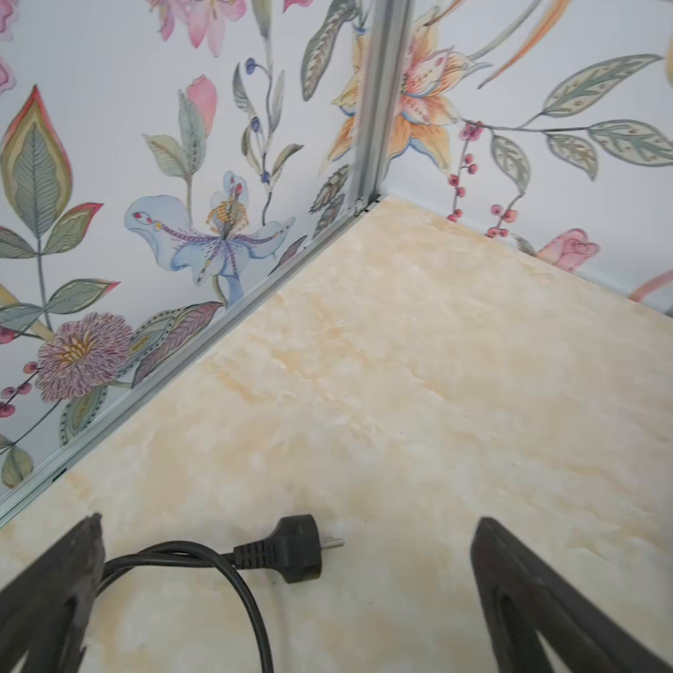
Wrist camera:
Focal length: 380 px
Exercise: find the lateral displacement from the fingertips to the black plug at 283,552. left 0.3 cm
How much more forward travel do the fingers need to be level with the black plug at 283,552? 9.3 cm
Vertical misalignment, gripper frame, to the black plug at 283,552: how much and which way? down 14.2 cm
